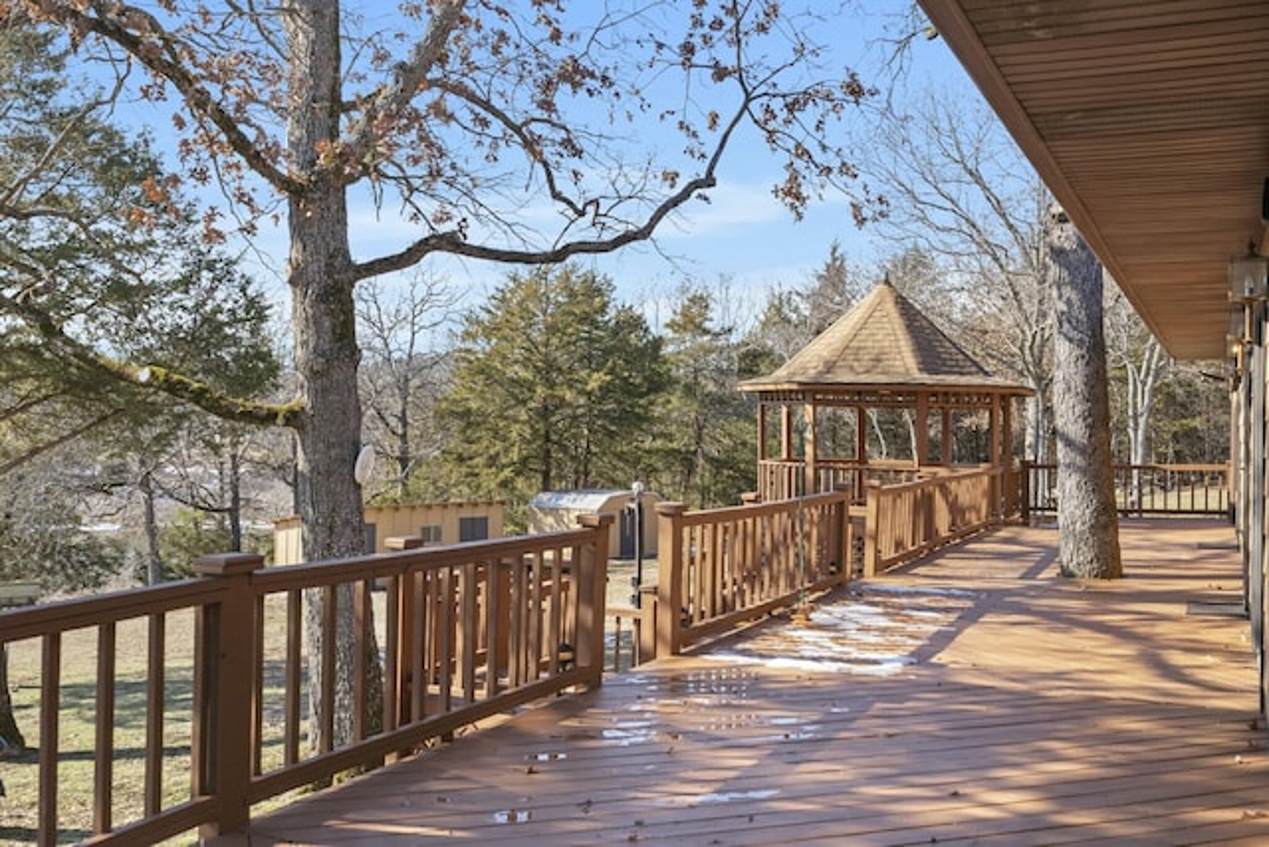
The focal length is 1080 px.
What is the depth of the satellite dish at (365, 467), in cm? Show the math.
Edges: (370, 444), (358, 485)
Actual span ≈ 39.2 cm
Span in pixels = √((370 - 358)² + (485 - 444)²) = 43 px
Depth = focal length · actual span / span in pixels = 1080 · 39.2 / 43 = 984.6 cm
